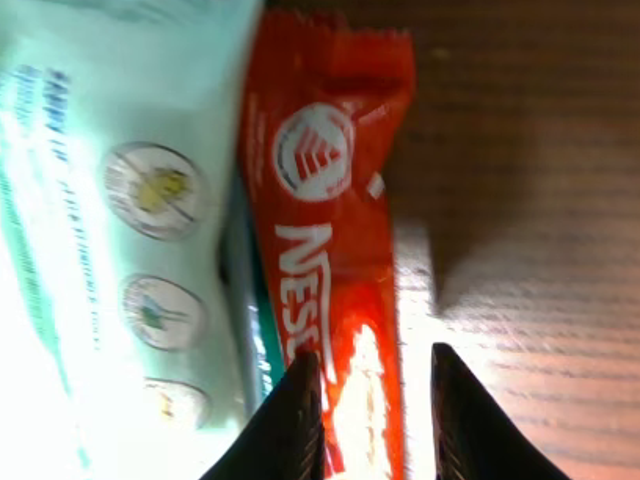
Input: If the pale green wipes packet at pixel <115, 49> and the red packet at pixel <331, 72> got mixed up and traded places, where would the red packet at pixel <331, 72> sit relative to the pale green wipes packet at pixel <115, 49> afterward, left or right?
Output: Left
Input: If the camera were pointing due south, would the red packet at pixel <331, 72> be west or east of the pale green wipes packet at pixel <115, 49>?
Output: West
